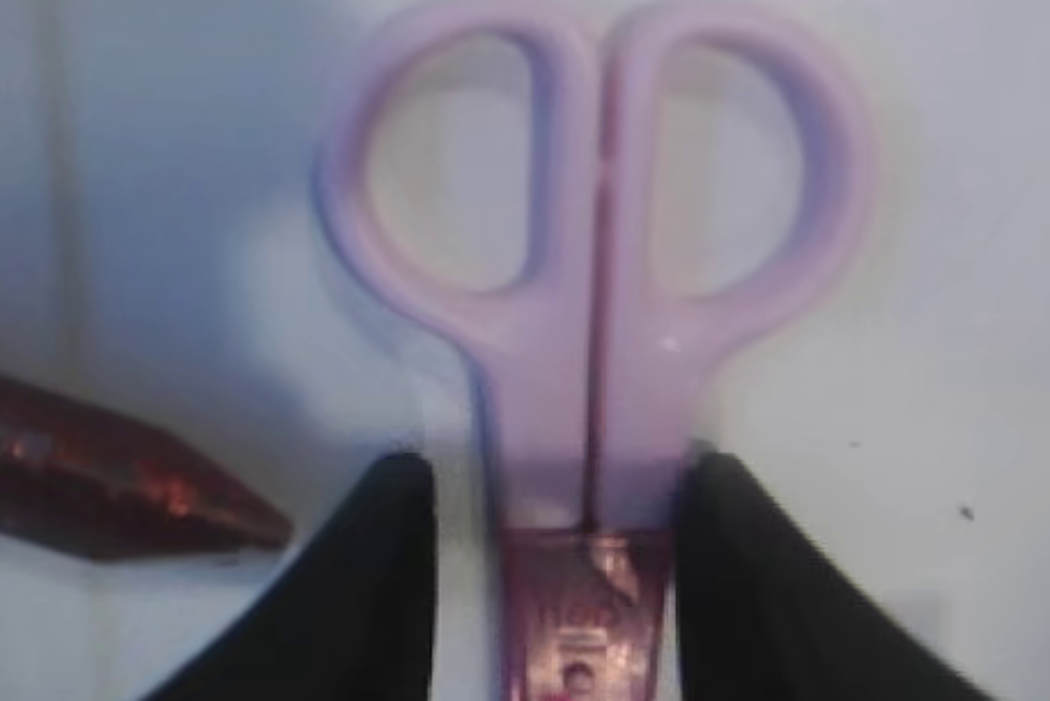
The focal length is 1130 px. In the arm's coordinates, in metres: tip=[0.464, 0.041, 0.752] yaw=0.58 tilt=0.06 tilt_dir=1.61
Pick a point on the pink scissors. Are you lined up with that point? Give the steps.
Pink scissors: pixel (591, 253)
Spot straight below the gripper: (555, 536)
Gap right in the picture ≈ 0.003 m
Gap up in the picture ≈ 0.034 m
Picture right, in the arm's axes = (cos(yaw), sin(yaw)) = (cos(0.58), sin(0.58)) = (0.836, 0.548)
Picture up, in the arm's axes = (-sin(yaw), cos(yaw)) = (-0.548, 0.836)
Move = gap right × picture right + gap up × picture up = 0.003 × (0.836, 0.548) + 0.034 × (-0.548, 0.836) = (-0.016, 0.030) m
Goal = tip + move = (0.464, 0.041) + (-0.016, 0.030) = (0.448, 0.071) m
Length of the move = √((-0.016)² + 0.030²) = 0.034 m
Lined up (within 0.02 m)? 0.034 ≥ 0.02, so no
